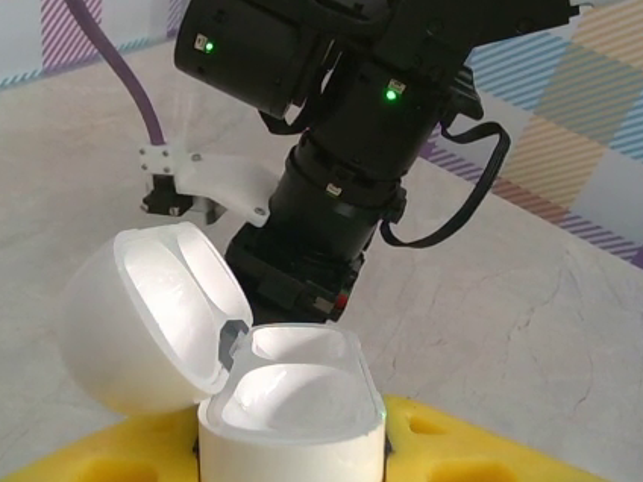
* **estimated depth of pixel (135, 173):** 0.525 meters
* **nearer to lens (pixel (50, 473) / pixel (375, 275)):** Pixel (50, 473)
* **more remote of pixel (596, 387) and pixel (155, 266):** Pixel (596, 387)
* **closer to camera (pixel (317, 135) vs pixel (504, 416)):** Pixel (317, 135)
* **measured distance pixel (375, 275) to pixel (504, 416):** 0.147 meters
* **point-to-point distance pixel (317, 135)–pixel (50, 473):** 0.235 meters
